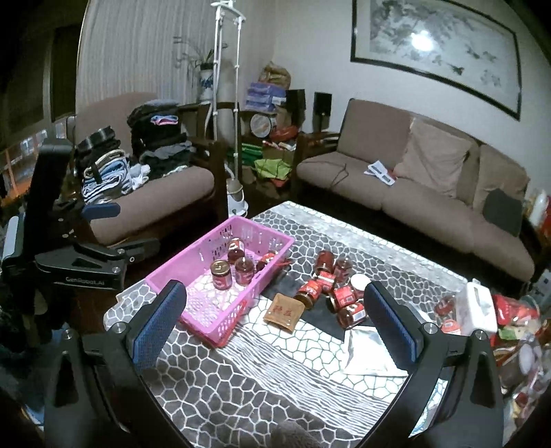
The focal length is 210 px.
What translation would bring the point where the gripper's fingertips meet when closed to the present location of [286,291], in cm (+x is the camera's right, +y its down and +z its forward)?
(3.1, 13.6, 37.8)

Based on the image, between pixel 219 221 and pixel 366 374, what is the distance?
3.713ft

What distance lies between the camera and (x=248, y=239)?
2.024 feet

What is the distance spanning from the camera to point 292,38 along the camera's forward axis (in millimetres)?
1616

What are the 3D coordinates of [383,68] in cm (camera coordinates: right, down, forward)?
(94.4, -131.5, 129.5)

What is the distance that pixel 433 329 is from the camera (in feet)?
0.212

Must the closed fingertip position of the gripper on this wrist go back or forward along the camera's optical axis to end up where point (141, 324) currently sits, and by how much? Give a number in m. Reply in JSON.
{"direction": "back", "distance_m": 0.058}

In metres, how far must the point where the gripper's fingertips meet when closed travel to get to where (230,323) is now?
0.305

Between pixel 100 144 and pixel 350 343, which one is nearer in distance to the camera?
pixel 350 343

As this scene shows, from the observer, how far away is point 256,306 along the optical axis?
1.526 ft

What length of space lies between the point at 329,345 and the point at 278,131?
1693 mm

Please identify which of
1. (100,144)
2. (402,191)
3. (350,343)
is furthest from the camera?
(402,191)

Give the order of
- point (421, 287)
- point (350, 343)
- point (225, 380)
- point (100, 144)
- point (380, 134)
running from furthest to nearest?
1. point (380, 134)
2. point (100, 144)
3. point (421, 287)
4. point (350, 343)
5. point (225, 380)

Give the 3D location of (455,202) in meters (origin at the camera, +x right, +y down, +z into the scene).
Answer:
(1.244, -0.129, 1.061)

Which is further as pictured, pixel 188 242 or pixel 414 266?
pixel 188 242

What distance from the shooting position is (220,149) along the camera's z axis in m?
1.091

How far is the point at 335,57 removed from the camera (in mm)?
1497

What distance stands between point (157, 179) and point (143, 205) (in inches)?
8.48

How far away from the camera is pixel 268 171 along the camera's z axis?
1621mm

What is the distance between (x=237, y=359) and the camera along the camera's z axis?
348mm

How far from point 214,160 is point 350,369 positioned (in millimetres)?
1099

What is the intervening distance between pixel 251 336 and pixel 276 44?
100.78 inches

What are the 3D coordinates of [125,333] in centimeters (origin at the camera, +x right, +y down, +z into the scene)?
(-6.2, 4.7, 6.4)

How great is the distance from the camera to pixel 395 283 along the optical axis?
52.5 cm

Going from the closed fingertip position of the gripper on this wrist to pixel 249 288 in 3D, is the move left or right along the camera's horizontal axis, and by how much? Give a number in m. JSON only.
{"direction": "left", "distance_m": 0.048}

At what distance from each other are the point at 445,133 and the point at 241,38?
196.5 centimetres

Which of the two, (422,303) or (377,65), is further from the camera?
(377,65)
